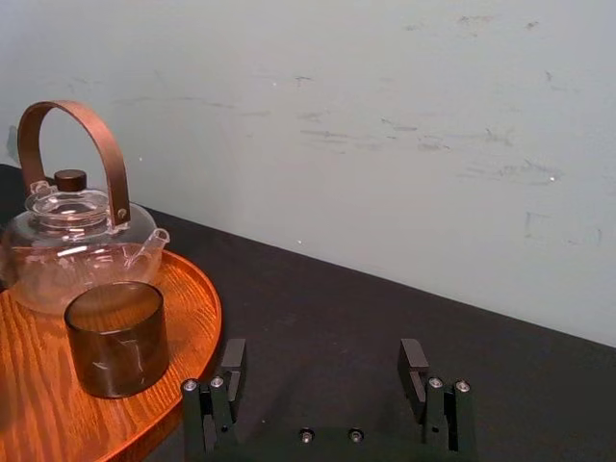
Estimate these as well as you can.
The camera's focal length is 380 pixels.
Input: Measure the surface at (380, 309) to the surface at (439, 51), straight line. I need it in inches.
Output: 10 inches.
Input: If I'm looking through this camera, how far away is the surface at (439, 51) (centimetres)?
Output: 36 centimetres.
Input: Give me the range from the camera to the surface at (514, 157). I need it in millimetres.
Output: 361 millimetres.
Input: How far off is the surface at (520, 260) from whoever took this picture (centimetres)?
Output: 39 centimetres.
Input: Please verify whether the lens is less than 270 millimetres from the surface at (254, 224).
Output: No.
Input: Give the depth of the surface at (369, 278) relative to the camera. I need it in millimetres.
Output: 469 millimetres.
